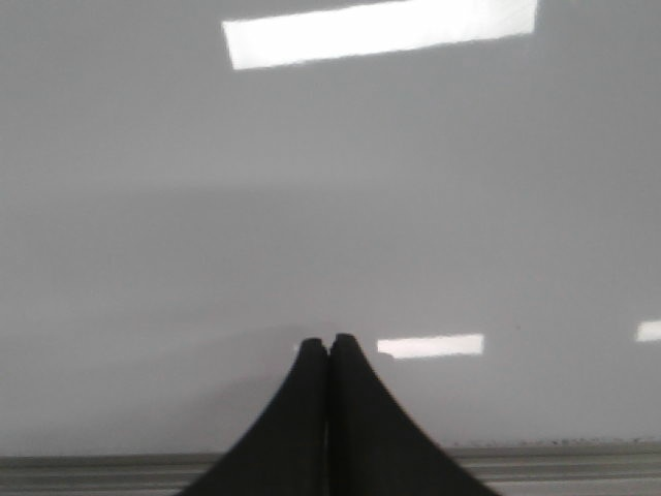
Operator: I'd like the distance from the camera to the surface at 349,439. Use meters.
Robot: That's 0.077 meters.
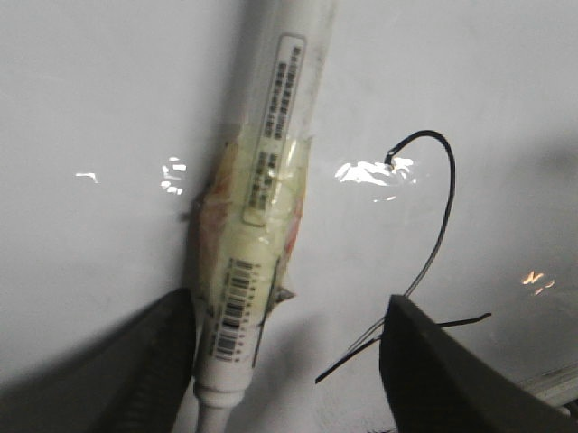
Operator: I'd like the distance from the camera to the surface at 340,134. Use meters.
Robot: That's 0.133 meters.
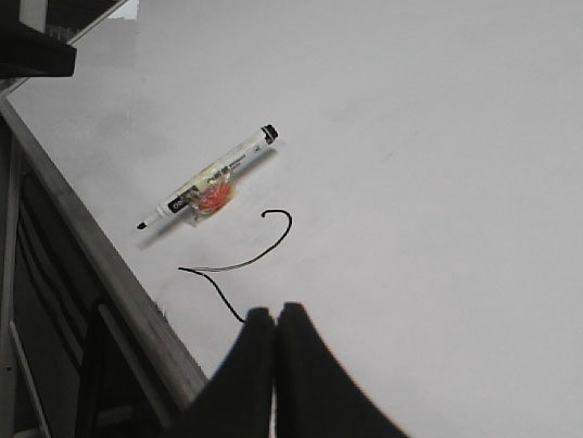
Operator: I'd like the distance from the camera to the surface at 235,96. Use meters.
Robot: That's 0.533 meters.
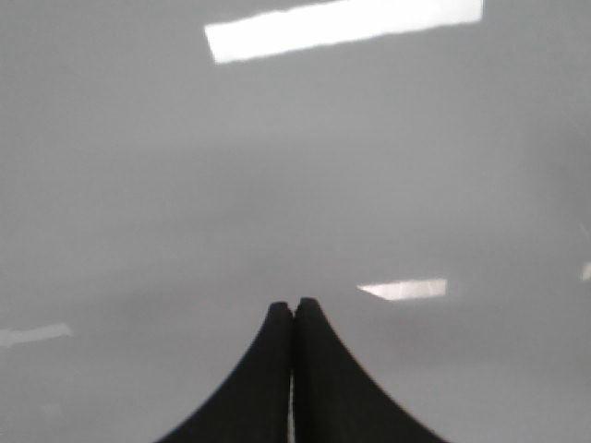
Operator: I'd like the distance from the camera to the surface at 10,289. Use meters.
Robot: That's 0.214 meters.
